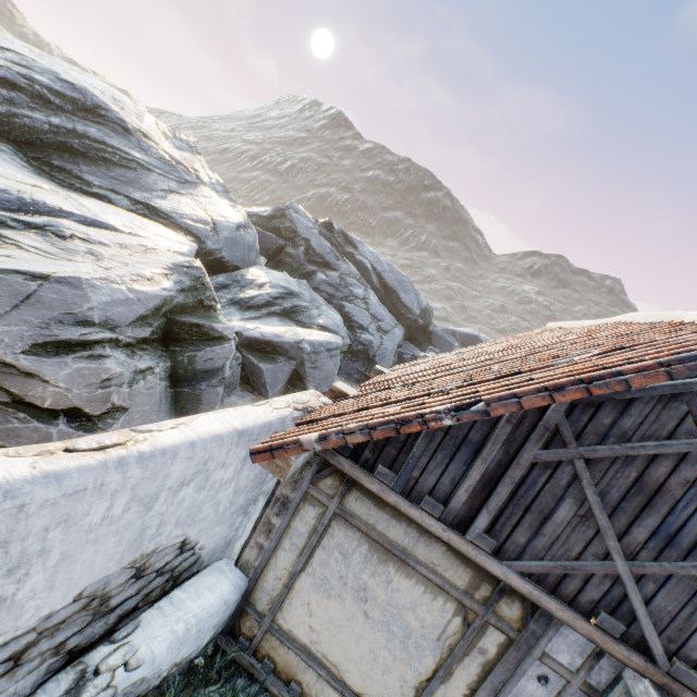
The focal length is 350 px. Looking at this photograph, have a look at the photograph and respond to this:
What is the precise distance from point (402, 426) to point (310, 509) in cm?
196

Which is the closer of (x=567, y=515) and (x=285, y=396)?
(x=567, y=515)

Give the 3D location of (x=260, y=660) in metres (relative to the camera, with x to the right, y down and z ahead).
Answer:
(-1.06, 3.78, 4.22)

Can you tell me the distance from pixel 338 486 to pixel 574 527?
2207 millimetres

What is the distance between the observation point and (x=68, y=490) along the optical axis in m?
2.08

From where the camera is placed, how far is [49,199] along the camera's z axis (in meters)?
8.15

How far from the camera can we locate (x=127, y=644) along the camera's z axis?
313 cm

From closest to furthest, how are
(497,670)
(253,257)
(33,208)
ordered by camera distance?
1. (497,670)
2. (33,208)
3. (253,257)

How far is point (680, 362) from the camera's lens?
2.15 m

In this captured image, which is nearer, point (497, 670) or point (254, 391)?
point (497, 670)

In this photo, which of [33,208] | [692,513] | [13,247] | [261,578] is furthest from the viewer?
[33,208]

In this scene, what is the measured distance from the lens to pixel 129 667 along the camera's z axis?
2.99 metres

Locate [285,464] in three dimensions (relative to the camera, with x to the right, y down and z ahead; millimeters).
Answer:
(-535, 991, 2979)

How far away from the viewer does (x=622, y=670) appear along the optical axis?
310cm

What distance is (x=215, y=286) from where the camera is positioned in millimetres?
13281

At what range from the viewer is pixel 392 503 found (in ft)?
11.0

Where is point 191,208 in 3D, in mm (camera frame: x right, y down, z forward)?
(-6061, -5390, 13422)

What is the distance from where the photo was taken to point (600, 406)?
2.85 meters

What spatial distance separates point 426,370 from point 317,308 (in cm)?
1007

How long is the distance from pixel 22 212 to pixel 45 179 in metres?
3.61

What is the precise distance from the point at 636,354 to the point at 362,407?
2.37m

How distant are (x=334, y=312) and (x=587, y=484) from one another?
13.9 metres
